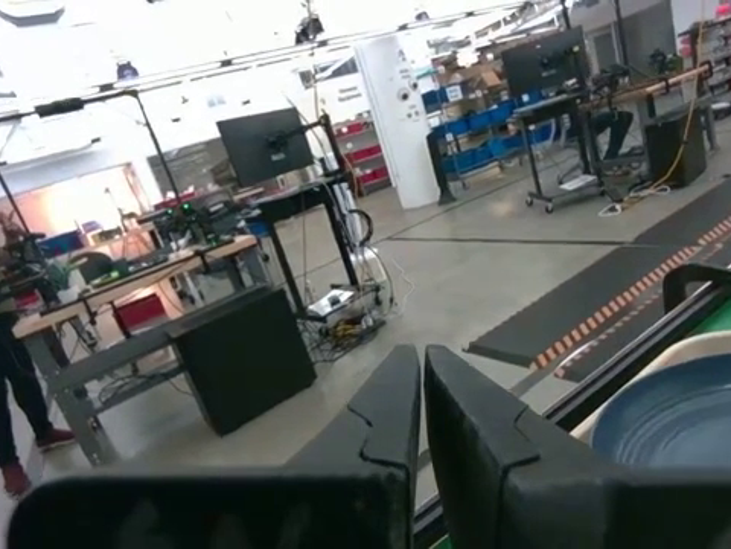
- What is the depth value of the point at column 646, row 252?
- 2.84 metres
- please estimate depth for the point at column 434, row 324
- 2.90 metres
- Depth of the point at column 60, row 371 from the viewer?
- 2.54 metres
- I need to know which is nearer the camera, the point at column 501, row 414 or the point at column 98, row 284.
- The point at column 501, row 414
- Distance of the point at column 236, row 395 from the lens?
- 2.53 metres
